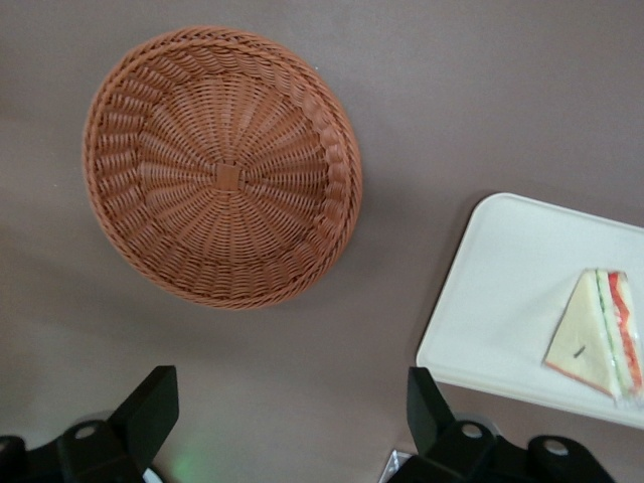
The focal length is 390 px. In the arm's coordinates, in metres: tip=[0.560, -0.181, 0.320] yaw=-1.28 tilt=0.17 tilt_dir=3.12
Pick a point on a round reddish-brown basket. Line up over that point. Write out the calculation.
Round reddish-brown basket: at (221, 166)
Where the gripper would land: (325, 210)
Offset right in the picture ≈ -0.116 m
Offset up in the picture ≈ 0.048 m
Picture right, in the arm's axes = (cos(yaw), sin(yaw)) = (cos(-1.28), sin(-1.28)) = (0.287, -0.958)
Picture up, in the arm's axes = (-sin(yaw), cos(yaw)) = (0.958, 0.287)
Move = offset right · picture right + offset up · picture up = -0.116 · (0.287, -0.958) + 0.048 · (0.958, 0.287) = (0.013, 0.125) m
Target = tip + move = (0.560, -0.181) + (0.013, 0.125) = (0.573, -0.056) m
Length of the move = √(0.013² + 0.125²) = 0.126 m
Lined up to begin with (within 0.02 m)? 0.126 ≥ 0.02, so no
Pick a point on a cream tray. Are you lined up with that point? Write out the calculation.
Cream tray: at (503, 292)
Where the gripper would land: (325, 210)
Offset right in the picture ≈ 0.223 m
Offset up in the picture ≈ -0.112 m
Picture right, in the arm's axes = (cos(yaw), sin(yaw)) = (cos(-1.28), sin(-1.28)) = (0.287, -0.958)
Picture up, in the arm's axes = (-sin(yaw), cos(yaw)) = (0.958, 0.287)
Move = offset right · picture right + offset up · picture up = 0.223 · (0.287, -0.958) + (-0.112) · (0.958, 0.287) = (-0.043, -0.246) m
Target = tip + move = (0.560, -0.181) + (-0.043, -0.246) = (0.517, -0.427) m
Length of the move = √((-0.043)² + (-0.246)²) = 0.250 m
Lined up (within 0.02 m)? 0.250 ≥ 0.02, so no
